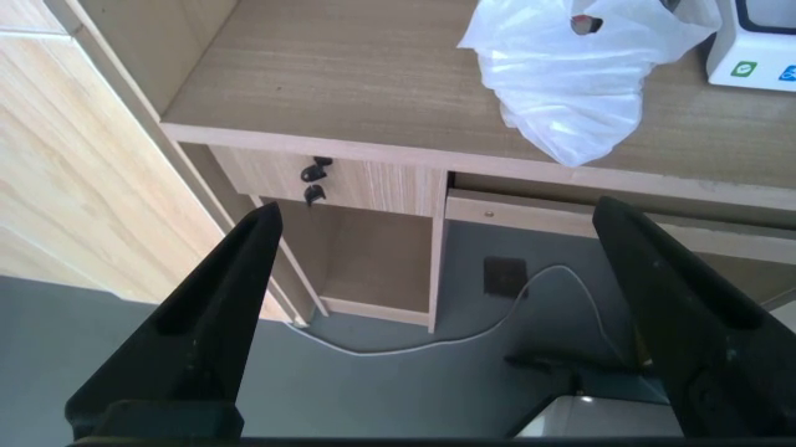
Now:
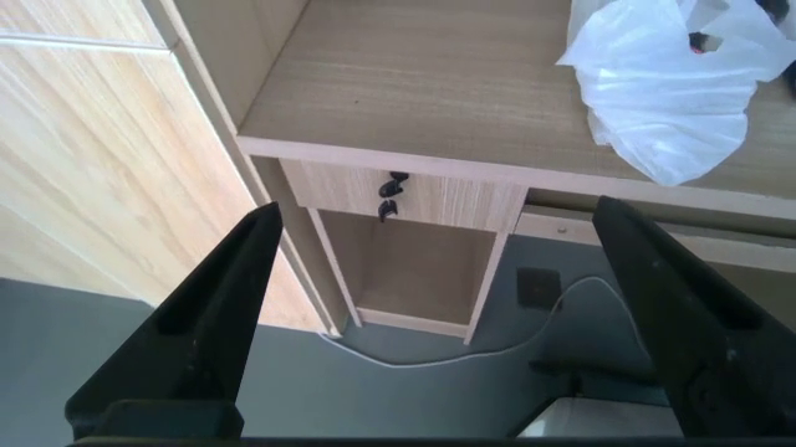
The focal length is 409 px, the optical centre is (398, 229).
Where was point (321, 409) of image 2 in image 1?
[286, 396]
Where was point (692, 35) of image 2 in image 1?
[576, 17]
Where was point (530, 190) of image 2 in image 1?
[450, 174]
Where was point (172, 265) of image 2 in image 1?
[126, 253]
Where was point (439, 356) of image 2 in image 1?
[404, 345]
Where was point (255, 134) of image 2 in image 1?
[180, 121]
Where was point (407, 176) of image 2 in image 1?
[330, 161]
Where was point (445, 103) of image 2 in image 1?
[365, 89]
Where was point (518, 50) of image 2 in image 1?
[443, 36]
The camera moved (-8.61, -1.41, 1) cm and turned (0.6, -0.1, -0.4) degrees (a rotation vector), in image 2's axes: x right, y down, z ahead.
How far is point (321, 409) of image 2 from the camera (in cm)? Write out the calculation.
In image 1: (286, 396)
Lens distortion: small
Without the rotation = (286, 396) rotated by (-0.6, 0.1, 0.4) degrees = (285, 400)
Shift in x = 285 - 321 = -36 px
Pixels from centre = 285 - 398 = -113 px
Depth = (focal length · move right - pixels from centre · move ahead) / shift = (409 · (-8.61) - (-113) · 1) / (-36) = (-3521.49 - (-113)) / (-36) = -3408.49 / (-36) = 94.7 cm
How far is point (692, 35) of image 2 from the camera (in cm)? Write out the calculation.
In image 1: (576, 17)
Lens distortion: small
Without the rotation = (576, 17) rotated by (-0.6, 0.1, 0.4) degrees = (577, 23)
Shift in x = 577 - 692 = -115 px
Pixels from centre = 577 - 398 = 179 px
Depth = (focal length · move right - pixels from centre · move ahead) / shift = (409 · (-8.61) - 179 · 1) / (-115) = (-3521.49 - 179) / (-115) = -3700.49 / (-115) = 32.2 cm
